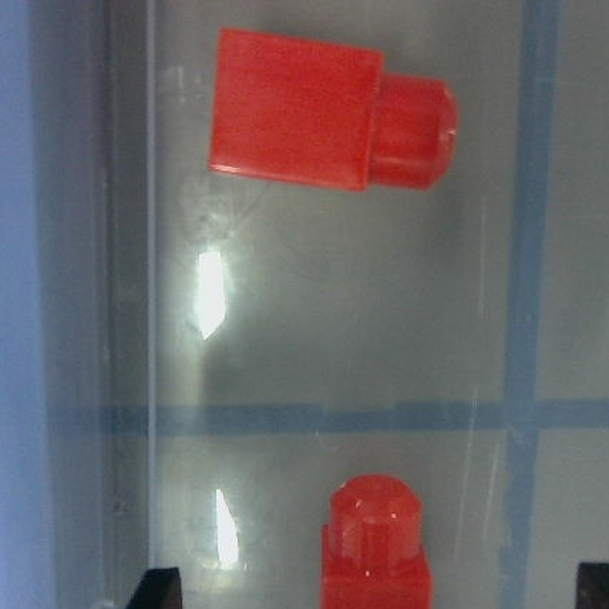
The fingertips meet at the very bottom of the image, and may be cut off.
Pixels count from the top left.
Tell me how to nudge the arm so it's aiming right at the red block. Measure in cm. Round it.
right 0 centimetres / down 2 centimetres
What forward advance puts the fingertips level with the red block in cm? Round it.
3 centimetres
